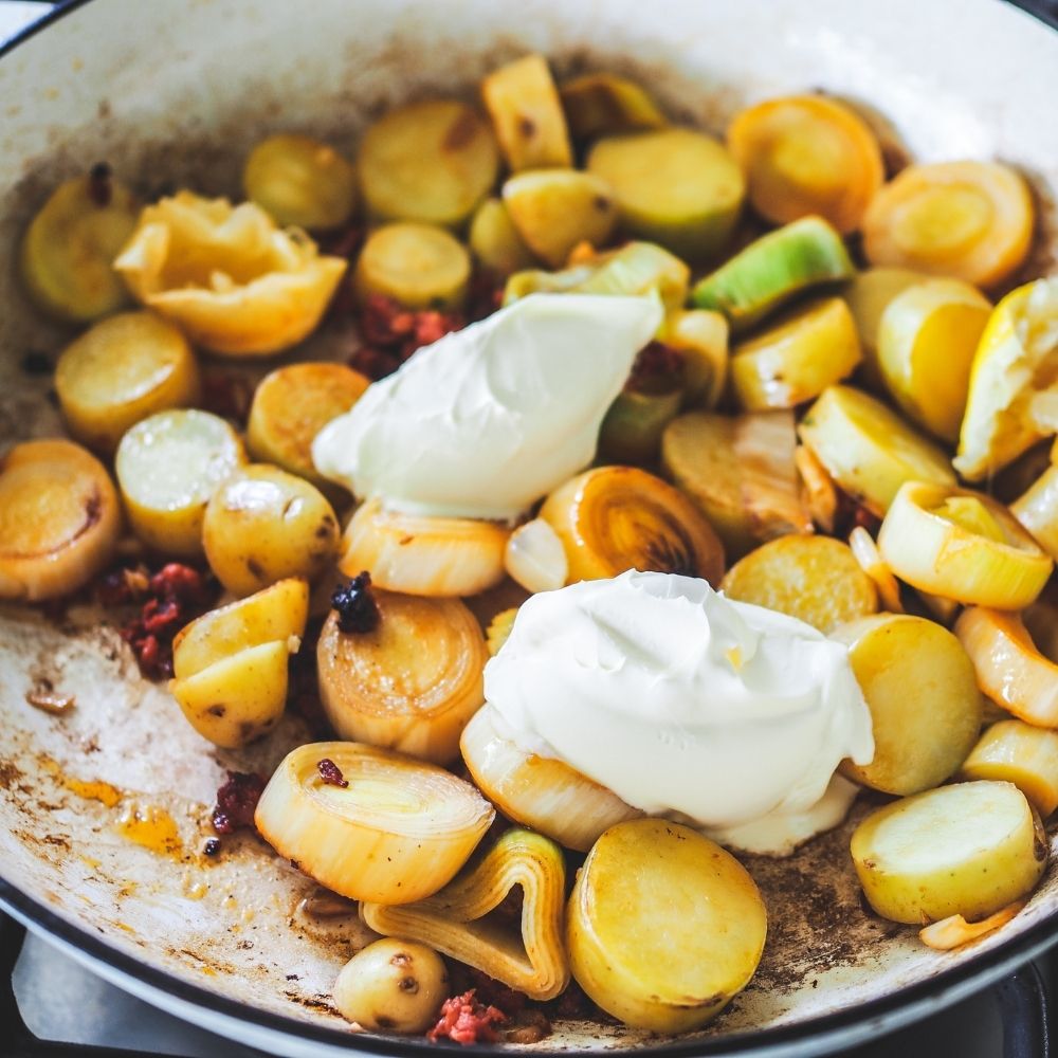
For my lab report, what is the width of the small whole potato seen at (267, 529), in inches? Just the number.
0.9
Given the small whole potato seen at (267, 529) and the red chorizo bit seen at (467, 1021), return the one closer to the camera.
red chorizo bit
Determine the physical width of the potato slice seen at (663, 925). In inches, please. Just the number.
1.3
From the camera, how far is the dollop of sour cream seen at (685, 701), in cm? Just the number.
29.0
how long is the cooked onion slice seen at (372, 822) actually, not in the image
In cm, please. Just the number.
3.5
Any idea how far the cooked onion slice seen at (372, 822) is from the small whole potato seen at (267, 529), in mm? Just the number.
63
